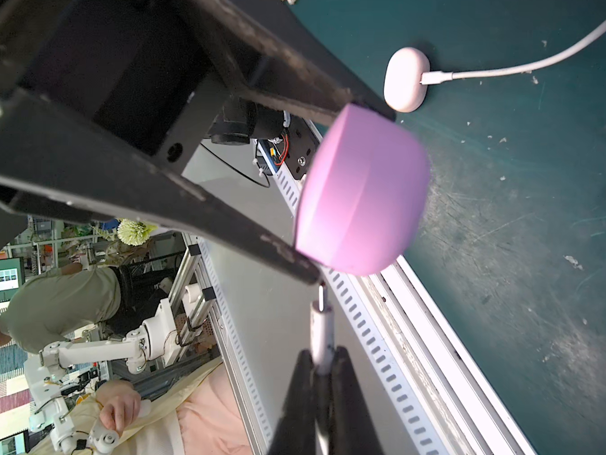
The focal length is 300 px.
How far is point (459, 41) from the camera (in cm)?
29.1
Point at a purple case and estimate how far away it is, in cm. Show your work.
Position in the image: (362, 192)
Opposite edges: (335, 270), (393, 122)
Apparent size = sqrt((393 - 335)^2 + (270 - 122)^2) = 159 px
True size ≈ 3.5 cm
Depth = focal length * true size / apparent size = 300 * 3.5 / 159 = 6.6 cm
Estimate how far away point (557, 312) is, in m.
0.25
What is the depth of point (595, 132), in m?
0.22
